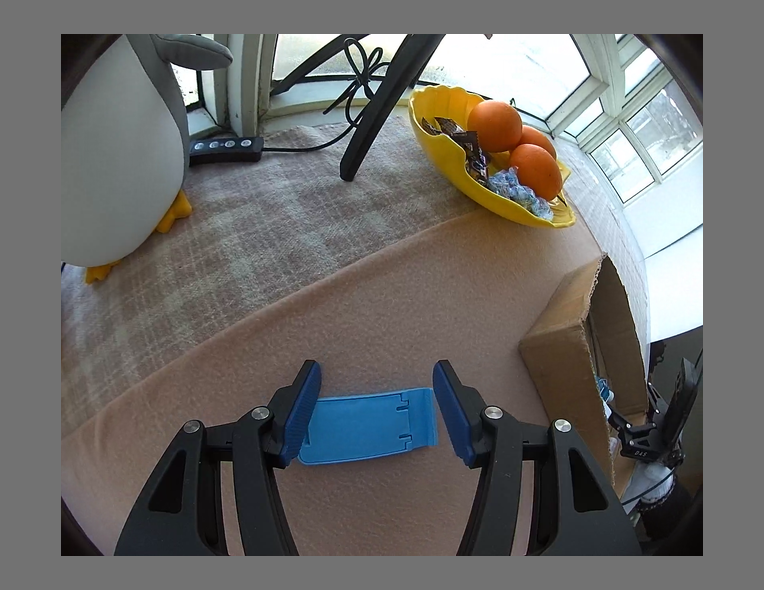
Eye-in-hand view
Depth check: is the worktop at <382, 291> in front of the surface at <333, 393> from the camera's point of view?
no
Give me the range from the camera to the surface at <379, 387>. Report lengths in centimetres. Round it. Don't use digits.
thirteen centimetres
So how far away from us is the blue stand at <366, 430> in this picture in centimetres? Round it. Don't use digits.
twelve centimetres
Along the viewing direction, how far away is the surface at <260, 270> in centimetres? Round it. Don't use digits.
thirteen centimetres
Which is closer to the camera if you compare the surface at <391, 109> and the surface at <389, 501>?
the surface at <389, 501>
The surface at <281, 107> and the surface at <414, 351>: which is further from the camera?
the surface at <281, 107>
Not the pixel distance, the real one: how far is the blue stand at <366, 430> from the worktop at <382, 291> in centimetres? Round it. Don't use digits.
eight centimetres
